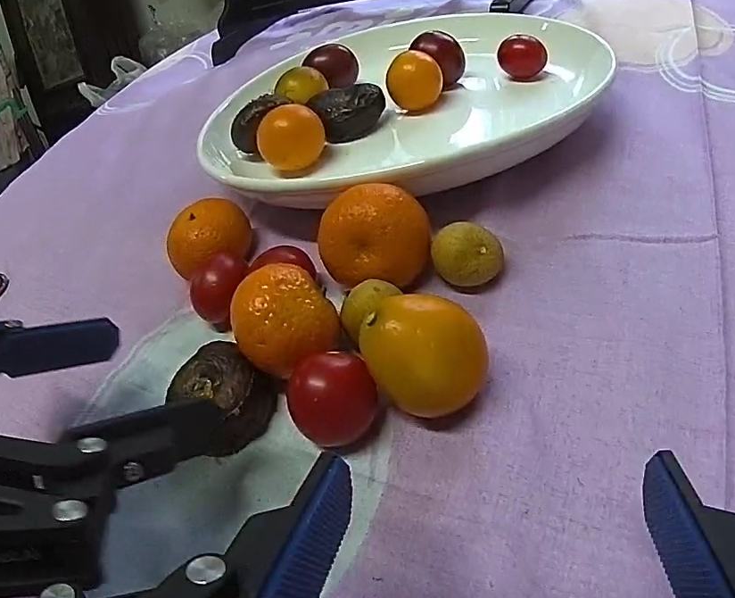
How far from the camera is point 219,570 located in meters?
0.077

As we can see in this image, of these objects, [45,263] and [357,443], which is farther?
[45,263]

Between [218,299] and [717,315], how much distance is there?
20.0cm

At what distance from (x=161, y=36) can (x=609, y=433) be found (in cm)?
170.2

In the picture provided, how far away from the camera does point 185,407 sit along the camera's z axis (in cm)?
15.3

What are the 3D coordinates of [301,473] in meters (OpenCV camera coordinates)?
(-0.024, 0.057, 0.177)

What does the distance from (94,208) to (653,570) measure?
16.53 inches

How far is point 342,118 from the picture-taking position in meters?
0.309

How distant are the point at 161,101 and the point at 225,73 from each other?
0.075 metres

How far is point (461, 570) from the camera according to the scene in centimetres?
13.7

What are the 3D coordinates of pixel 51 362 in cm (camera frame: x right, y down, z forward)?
(-13.1, 2.3, 19.7)

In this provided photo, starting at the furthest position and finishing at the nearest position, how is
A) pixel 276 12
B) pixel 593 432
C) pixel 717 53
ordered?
pixel 276 12
pixel 717 53
pixel 593 432

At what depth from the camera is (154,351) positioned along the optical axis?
0.810 feet

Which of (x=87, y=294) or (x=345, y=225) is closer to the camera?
(x=345, y=225)

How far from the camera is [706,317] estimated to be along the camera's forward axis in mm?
169

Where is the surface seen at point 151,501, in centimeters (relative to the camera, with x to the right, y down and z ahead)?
(-8.5, 7.3, 18.6)

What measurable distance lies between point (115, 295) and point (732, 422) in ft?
0.990

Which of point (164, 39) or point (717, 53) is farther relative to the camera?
point (164, 39)

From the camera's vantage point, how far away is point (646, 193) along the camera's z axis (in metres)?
0.225

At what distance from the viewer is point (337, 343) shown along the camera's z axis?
0.194 m

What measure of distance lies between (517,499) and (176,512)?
12.0 centimetres

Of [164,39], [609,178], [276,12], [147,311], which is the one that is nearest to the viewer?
[609,178]

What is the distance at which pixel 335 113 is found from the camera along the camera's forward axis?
1.016ft
